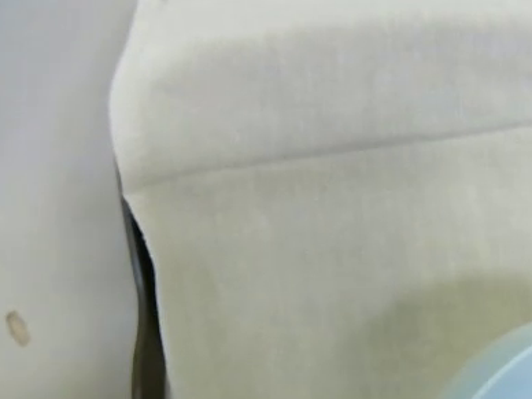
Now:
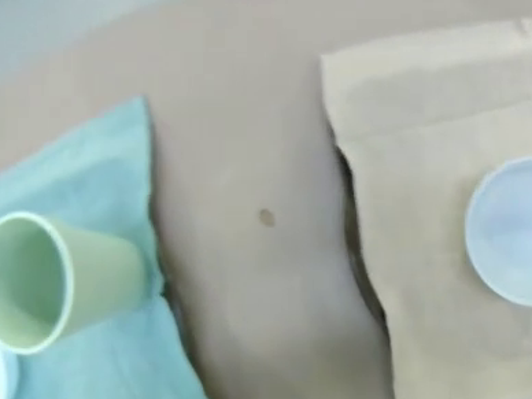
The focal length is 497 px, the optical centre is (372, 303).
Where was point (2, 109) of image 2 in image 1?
out of view
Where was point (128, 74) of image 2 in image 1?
out of view
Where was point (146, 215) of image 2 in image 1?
out of view
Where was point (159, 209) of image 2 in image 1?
out of view
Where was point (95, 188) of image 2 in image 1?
out of view
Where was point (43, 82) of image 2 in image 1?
out of view
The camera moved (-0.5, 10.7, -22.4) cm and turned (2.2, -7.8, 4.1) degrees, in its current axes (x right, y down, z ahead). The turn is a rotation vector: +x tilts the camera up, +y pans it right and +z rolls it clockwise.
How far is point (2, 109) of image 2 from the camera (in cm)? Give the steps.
Match in image 1: out of view, so can't triangulate
Depth by eye ≈ 34.7 cm
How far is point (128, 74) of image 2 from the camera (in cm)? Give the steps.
Match in image 1: out of view, so can't triangulate
Depth by eye ≈ 36.9 cm
